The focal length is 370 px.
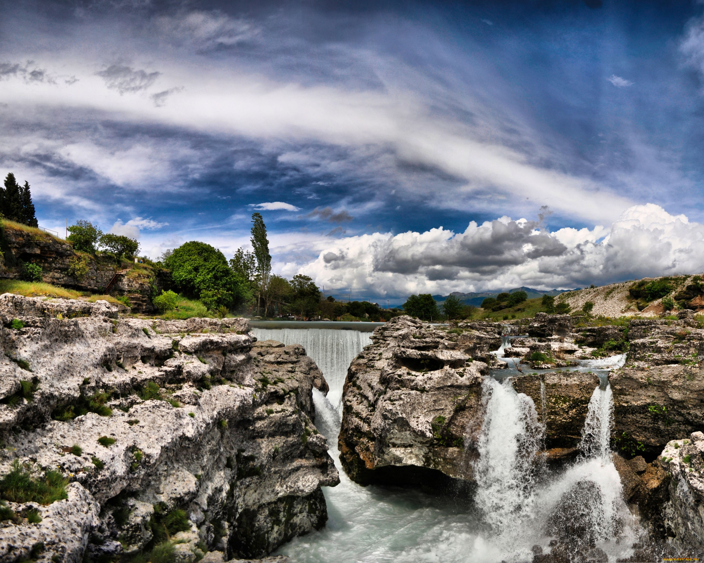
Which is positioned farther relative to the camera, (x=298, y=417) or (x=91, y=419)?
(x=298, y=417)

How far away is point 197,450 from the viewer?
428 inches

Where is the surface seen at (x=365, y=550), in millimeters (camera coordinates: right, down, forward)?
(518, 10248, 14125)

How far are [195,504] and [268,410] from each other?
16.7 feet

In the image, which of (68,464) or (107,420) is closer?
(68,464)

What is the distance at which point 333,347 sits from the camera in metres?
35.0

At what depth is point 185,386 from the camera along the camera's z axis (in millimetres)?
12297

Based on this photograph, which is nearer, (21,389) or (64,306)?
(21,389)

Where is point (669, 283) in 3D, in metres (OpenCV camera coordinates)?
(52.68, 0.30, 61.59)

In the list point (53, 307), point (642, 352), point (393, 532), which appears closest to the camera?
point (53, 307)

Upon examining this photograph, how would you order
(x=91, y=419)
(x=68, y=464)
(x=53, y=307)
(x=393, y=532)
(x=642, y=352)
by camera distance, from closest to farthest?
(x=68, y=464) < (x=91, y=419) < (x=53, y=307) < (x=393, y=532) < (x=642, y=352)

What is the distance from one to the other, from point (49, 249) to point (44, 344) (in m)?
25.1

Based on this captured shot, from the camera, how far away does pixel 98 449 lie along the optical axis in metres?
8.16

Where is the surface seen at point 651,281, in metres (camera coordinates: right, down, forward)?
(53.92, 0.07, 66.88)

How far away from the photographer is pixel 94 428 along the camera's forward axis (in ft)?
28.7

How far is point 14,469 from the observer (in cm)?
670

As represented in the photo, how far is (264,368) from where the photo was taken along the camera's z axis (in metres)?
19.8

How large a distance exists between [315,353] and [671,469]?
26082 millimetres

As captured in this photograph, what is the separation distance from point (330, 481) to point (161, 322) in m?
10.5

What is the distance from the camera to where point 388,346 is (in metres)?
26.1

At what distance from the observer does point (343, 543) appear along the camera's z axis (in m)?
14.5

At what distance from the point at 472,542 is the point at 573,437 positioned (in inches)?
231

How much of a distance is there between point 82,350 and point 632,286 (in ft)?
283
